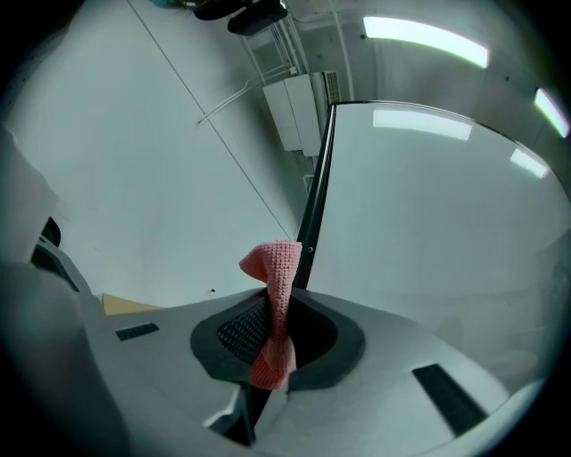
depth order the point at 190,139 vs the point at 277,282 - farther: The point at 190,139.
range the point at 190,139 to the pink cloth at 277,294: 1.18 m.
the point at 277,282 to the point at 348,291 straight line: 0.06 m.
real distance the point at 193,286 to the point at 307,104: 2.05 m.
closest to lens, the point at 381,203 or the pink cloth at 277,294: The pink cloth at 277,294.
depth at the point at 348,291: 0.09 m.
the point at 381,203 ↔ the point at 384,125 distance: 0.20 m.
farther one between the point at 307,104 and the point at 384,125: The point at 307,104.
